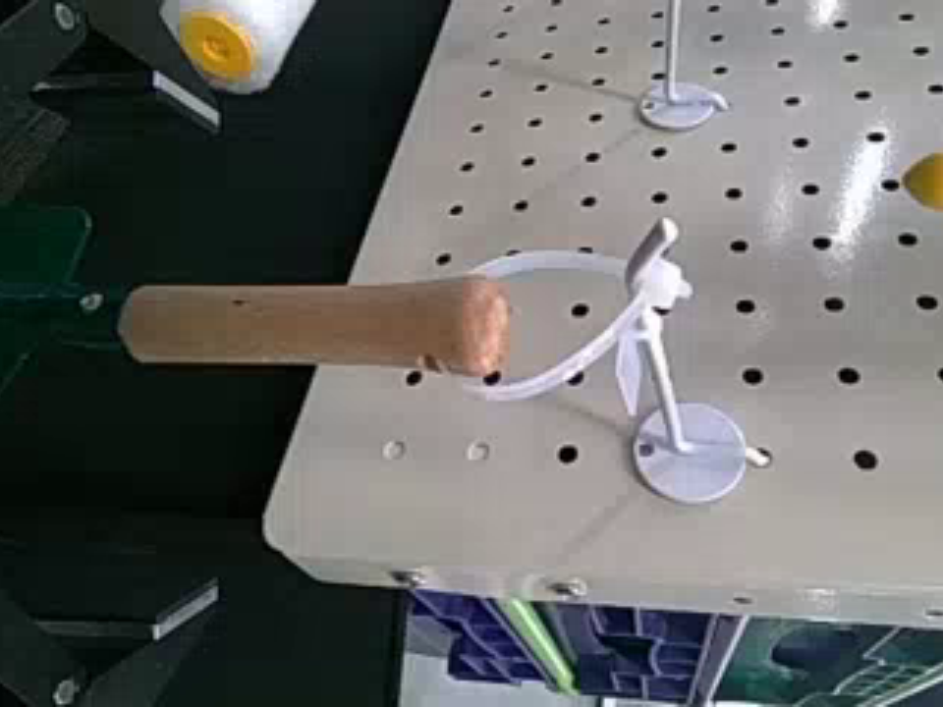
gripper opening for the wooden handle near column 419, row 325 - 16 millimetres
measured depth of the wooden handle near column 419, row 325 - 122 millimetres
